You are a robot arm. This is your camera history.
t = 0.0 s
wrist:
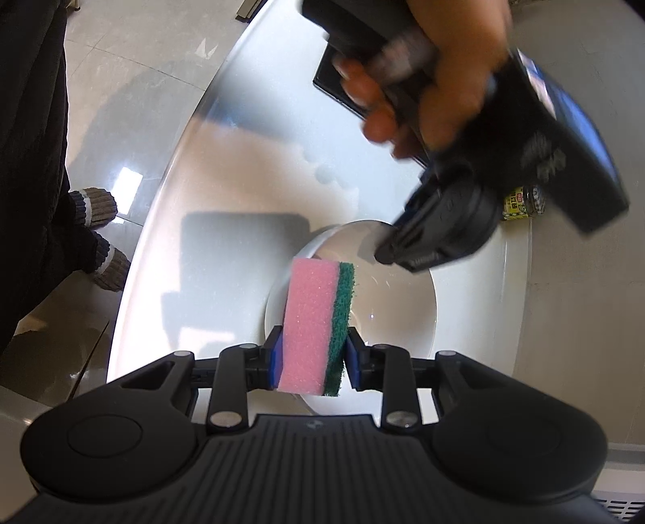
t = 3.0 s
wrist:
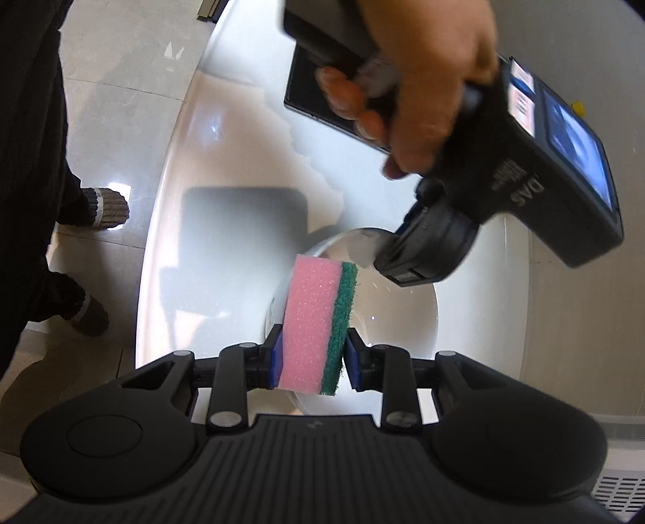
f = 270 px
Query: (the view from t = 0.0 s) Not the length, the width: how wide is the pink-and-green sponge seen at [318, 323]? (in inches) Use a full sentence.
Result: The true width of the pink-and-green sponge seen at [318, 323] is 1.2 inches.
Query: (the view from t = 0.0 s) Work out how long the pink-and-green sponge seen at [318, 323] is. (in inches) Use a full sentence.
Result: In the real world, the longest dimension of the pink-and-green sponge seen at [318, 323] is about 2.7 inches.
